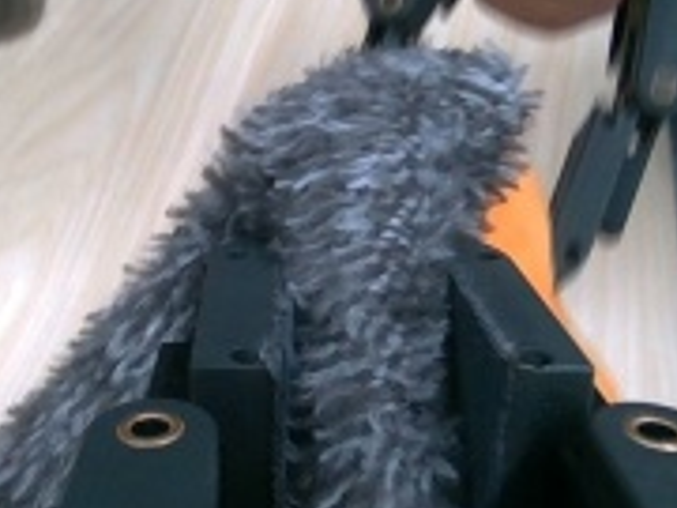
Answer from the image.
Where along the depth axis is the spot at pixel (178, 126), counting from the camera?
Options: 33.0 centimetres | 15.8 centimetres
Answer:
33.0 centimetres
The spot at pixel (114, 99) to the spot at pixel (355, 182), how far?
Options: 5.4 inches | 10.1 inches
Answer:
10.1 inches
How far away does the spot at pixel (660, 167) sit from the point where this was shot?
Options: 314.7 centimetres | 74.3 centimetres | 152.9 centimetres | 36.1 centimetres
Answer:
36.1 centimetres
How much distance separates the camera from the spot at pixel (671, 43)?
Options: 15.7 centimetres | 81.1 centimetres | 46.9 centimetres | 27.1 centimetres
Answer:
15.7 centimetres
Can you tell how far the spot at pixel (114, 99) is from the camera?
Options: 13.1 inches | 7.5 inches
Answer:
13.1 inches
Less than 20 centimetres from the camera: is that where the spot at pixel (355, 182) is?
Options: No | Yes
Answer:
Yes
